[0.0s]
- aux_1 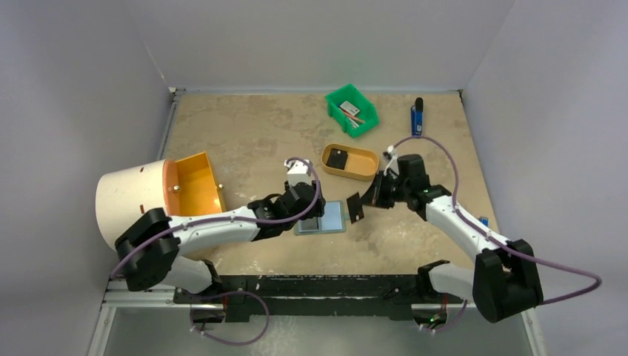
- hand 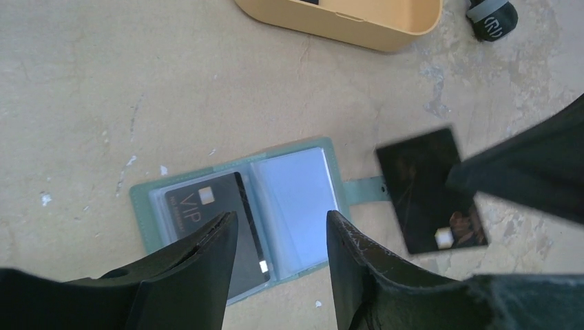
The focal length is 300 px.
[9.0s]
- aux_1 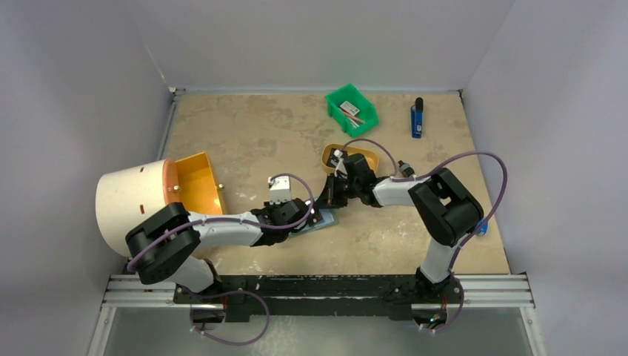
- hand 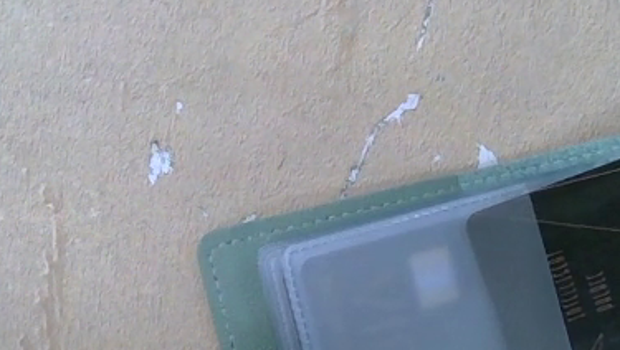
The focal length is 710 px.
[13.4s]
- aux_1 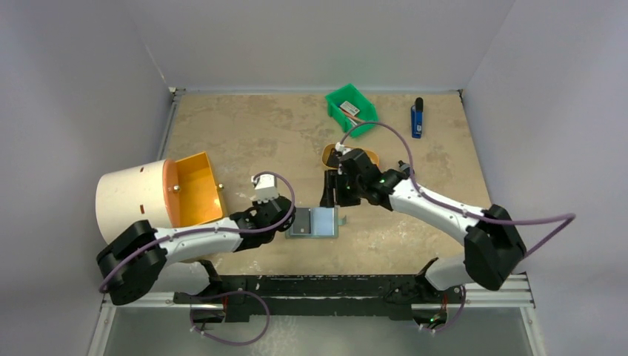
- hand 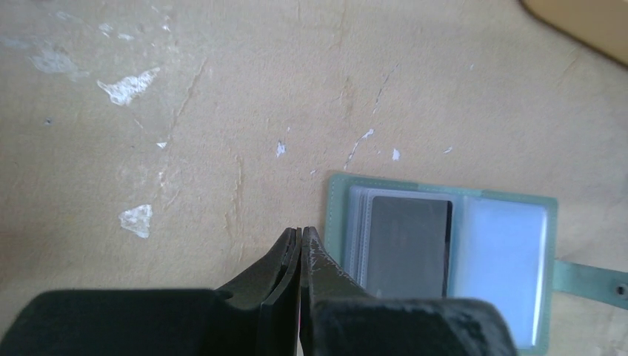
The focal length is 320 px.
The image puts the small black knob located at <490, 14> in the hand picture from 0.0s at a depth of 30.9 cm.
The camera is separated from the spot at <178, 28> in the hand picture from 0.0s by 22.2 cm.
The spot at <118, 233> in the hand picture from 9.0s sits 15.0 cm from the camera.
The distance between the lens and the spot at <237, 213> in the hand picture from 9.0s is 15.3 cm.
